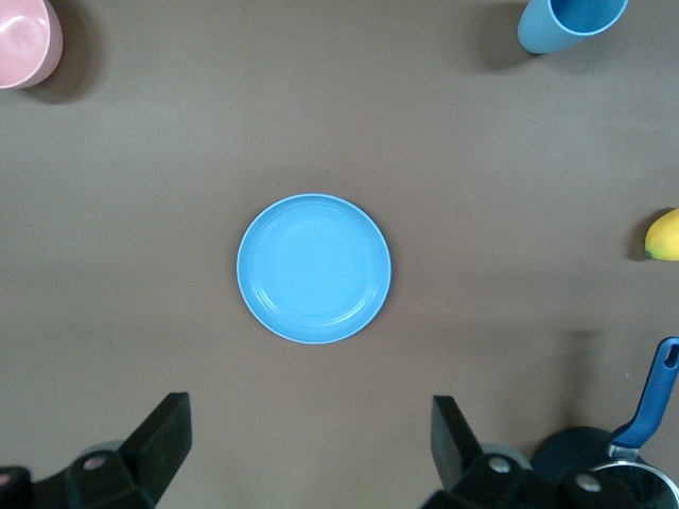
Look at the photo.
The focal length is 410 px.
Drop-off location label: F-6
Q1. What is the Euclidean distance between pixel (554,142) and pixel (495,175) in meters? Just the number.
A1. 0.082

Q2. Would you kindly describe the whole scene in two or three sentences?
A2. A round blue plate lies near the middle of a plain greyish-brown surface. Around the edges are part of a pink cup or bowl, a blue cup, a yellow lemon-like fruit and a pan with a blue handle. Two dark gripper fingers reach in from the bottom.

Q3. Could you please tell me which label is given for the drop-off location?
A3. The label is F-6.

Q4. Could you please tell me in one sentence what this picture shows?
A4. It shows a plain greyish-brown surface seen from a gripper camera, with a few kitchen items and a yellow fruit spread around on it.

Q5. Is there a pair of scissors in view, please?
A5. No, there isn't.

